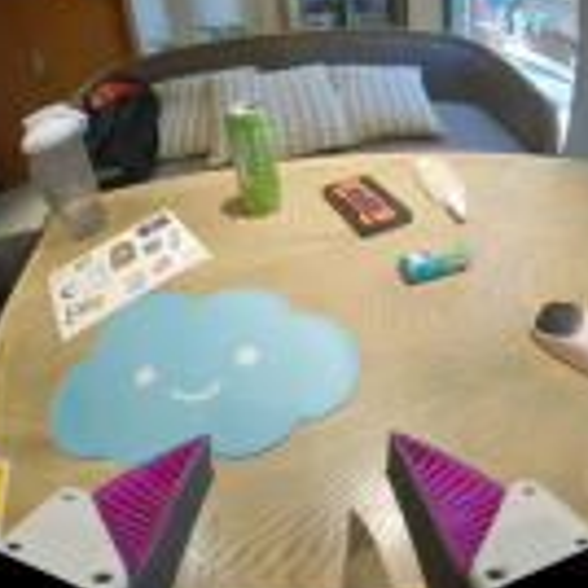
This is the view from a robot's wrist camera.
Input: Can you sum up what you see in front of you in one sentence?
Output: My gripper is over a wooden table holding a blue cloud-shaped mat, a sheet of stickers, a clear container with a white lid, a green can and a few other small items, with a cushioned sofa behind it.
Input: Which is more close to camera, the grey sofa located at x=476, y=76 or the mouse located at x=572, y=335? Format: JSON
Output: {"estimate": "mouse"}
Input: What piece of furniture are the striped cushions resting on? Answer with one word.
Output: Sofa
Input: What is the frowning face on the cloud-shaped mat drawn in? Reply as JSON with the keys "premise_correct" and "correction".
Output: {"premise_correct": false, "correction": "The face on the mat is smiling, not frowning, and it is drawn in white."}
